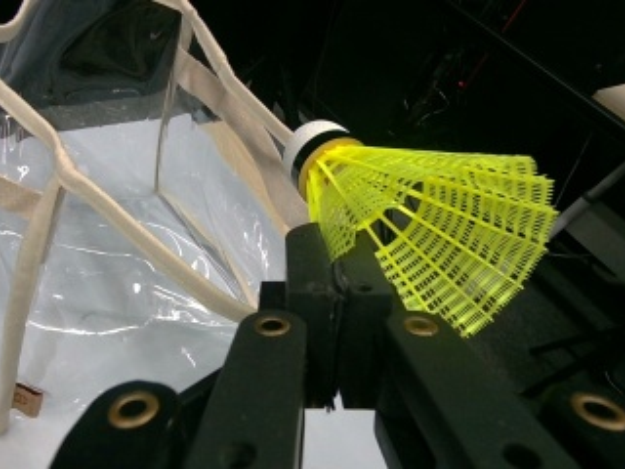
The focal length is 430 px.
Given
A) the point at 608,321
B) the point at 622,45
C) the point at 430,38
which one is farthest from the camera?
the point at 608,321

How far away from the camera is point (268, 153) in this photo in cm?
30.1

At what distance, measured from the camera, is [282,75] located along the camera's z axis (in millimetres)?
1474

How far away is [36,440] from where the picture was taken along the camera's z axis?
0.277 m

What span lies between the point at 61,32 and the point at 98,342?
24.0 cm

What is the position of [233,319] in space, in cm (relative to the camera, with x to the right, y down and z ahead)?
(-3.1, 3.4, 16.6)

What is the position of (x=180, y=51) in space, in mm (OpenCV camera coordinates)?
(-104, -145, 329)

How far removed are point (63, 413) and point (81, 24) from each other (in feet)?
0.932

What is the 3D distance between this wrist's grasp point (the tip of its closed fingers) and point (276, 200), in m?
0.190

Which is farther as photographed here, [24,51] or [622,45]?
[622,45]

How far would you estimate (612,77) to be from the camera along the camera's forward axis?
1215 millimetres

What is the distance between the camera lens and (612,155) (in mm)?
1362

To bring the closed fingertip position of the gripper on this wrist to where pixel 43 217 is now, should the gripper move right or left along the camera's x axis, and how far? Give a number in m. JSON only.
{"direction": "left", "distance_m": 0.125}

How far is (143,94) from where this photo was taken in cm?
36.7

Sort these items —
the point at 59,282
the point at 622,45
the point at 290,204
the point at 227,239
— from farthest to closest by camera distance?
1. the point at 622,45
2. the point at 227,239
3. the point at 59,282
4. the point at 290,204

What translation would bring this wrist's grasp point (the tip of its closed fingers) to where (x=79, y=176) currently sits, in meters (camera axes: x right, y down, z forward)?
(-0.102, -0.031, 0.063)

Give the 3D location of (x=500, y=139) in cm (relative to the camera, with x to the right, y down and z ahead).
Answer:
(71.7, -36.2, 166.2)

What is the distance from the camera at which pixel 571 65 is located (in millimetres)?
1352

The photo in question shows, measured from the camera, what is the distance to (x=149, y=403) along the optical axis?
0.185ft

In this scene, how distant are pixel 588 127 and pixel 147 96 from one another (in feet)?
2.715

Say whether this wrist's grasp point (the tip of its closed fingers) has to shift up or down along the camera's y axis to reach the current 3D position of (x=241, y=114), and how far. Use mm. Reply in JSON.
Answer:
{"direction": "up", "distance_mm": 96}

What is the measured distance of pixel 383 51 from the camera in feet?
5.087

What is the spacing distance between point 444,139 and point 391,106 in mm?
398

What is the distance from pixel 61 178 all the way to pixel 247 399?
0.164 metres

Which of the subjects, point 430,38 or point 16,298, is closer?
point 16,298

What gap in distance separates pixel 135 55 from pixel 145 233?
228 mm

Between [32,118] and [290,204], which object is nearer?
[32,118]
